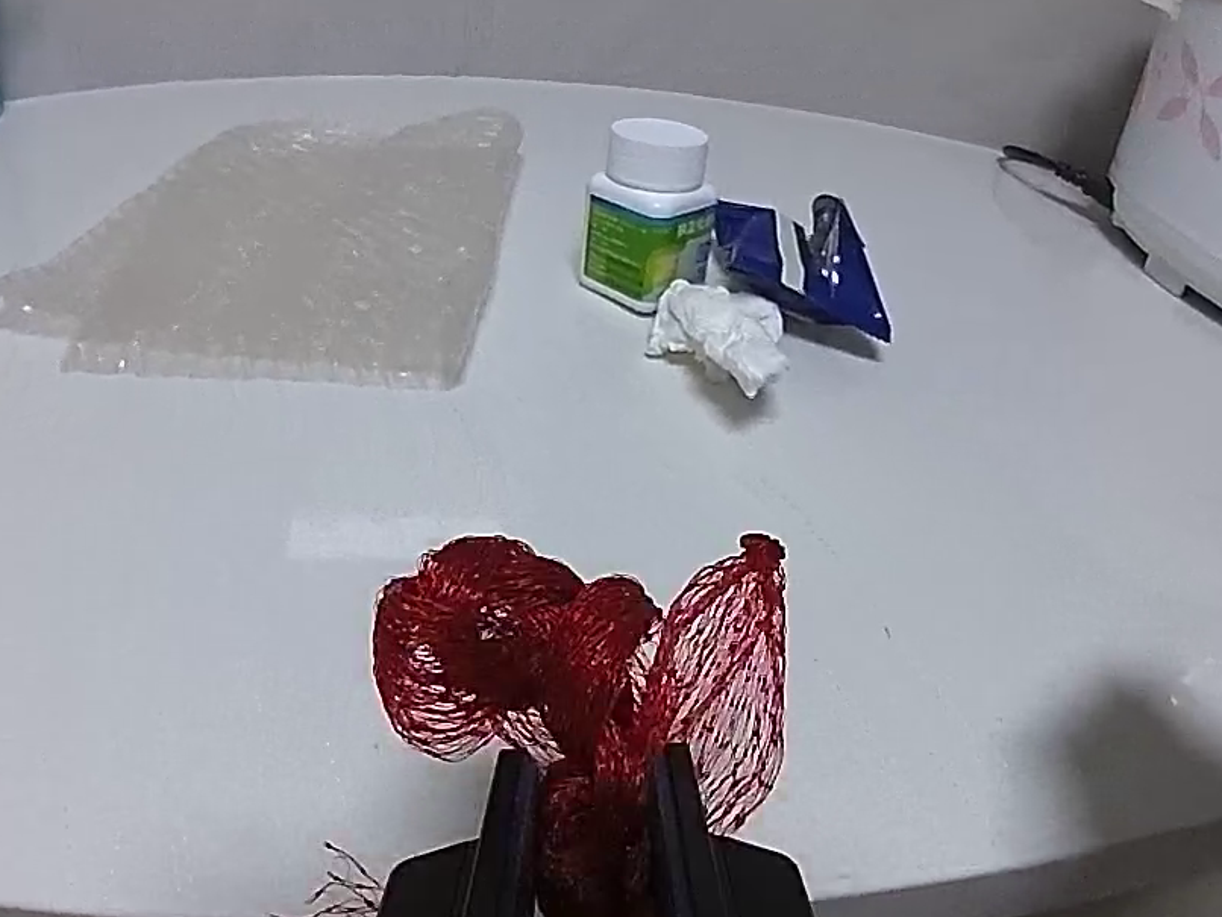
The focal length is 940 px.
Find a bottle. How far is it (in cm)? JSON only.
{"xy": [651, 206], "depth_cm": 32.1}
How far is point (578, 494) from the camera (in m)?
0.272
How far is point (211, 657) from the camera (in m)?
0.214
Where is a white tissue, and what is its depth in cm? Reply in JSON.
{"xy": [734, 329], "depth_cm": 30.2}
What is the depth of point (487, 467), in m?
0.276
